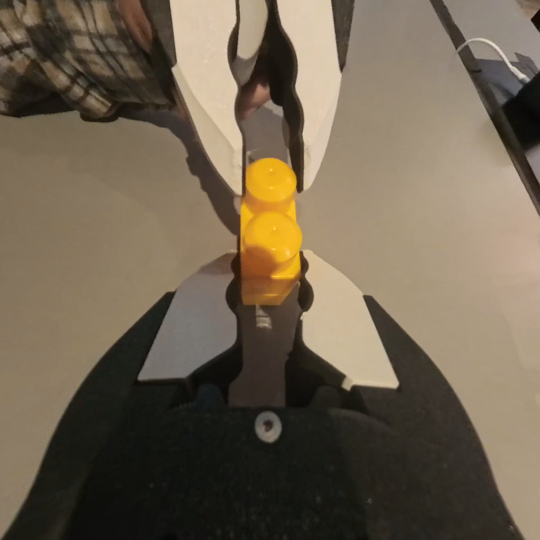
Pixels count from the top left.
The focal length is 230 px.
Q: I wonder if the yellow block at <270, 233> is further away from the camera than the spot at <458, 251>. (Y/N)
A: N
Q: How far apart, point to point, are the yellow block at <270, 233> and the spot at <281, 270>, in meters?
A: 0.021 meters
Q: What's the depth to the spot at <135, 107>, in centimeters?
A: 23.6 centimeters
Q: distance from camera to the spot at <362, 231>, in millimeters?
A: 218 millimeters
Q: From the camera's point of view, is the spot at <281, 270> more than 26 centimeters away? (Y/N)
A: N
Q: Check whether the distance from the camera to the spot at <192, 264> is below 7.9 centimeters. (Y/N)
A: N
